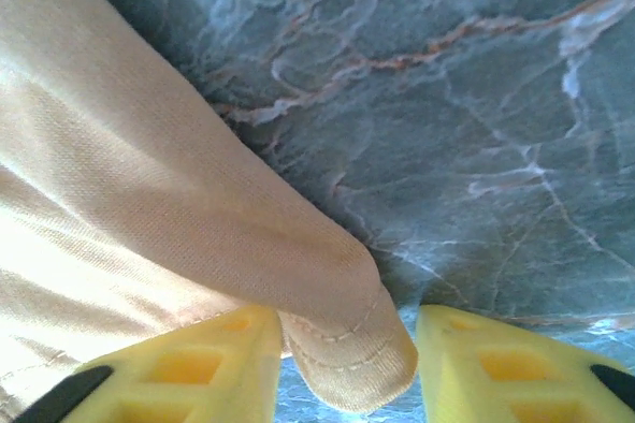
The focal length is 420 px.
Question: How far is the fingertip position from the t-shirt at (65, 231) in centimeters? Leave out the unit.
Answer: 6.1

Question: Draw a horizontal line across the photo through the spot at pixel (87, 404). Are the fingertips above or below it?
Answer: above

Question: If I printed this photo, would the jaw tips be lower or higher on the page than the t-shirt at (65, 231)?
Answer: lower

